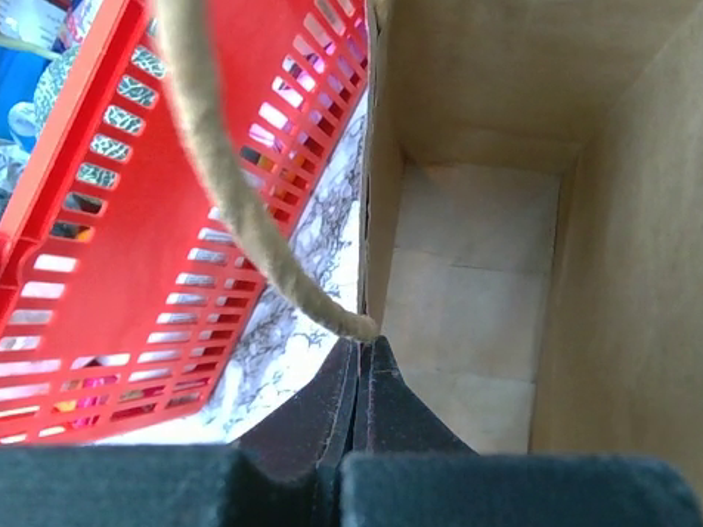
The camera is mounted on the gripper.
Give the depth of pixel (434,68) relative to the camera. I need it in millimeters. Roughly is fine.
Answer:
265 millimetres
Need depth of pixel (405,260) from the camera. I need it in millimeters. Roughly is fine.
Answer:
366 millimetres
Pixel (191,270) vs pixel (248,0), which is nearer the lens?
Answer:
pixel (248,0)
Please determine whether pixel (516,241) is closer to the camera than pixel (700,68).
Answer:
no
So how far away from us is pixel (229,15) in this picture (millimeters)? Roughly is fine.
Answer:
319 millimetres
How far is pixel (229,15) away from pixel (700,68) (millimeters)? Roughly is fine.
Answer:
234 millimetres
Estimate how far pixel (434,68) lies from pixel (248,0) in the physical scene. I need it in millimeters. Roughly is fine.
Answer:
125 millimetres
